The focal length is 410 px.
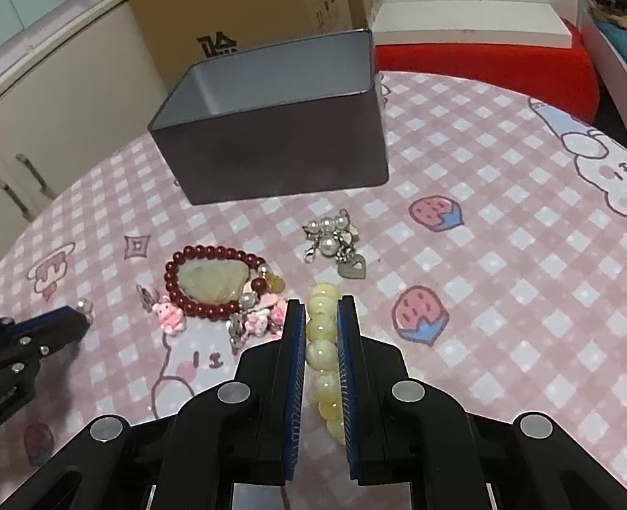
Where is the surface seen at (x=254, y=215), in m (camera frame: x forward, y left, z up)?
(0.266, 0.039, 0.026)

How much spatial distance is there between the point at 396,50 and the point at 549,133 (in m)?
1.014

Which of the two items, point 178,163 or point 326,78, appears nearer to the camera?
point 178,163

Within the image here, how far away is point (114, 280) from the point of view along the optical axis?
0.851 ft

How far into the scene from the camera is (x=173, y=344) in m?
0.218

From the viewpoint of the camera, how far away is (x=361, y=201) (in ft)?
0.827

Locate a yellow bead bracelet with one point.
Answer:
[324, 339]

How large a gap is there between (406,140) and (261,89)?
0.124 m

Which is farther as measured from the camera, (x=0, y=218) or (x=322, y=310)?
(x=0, y=218)

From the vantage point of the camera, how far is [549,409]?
149mm

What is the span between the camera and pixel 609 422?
0.135 metres

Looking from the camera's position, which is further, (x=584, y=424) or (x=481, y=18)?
(x=481, y=18)

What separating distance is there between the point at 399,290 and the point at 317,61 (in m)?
0.184

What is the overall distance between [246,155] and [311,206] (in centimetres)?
5.2

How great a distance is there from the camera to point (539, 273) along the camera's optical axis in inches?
7.51

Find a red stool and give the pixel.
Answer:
[484, 53]

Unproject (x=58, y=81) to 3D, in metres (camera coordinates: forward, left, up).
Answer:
(0.706, 0.559, 0.363)

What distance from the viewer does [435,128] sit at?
27.9 centimetres

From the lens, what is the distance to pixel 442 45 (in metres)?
1.079
